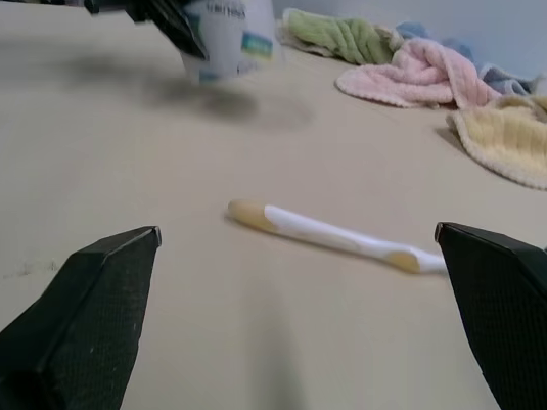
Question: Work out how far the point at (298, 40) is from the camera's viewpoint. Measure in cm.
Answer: 64.3 centimeters.

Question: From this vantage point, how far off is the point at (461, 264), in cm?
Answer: Somewhere near 9.1 centimeters.

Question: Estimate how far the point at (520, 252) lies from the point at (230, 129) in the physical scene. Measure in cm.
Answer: roughly 27.6 centimeters

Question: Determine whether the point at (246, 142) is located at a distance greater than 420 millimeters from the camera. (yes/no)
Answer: No

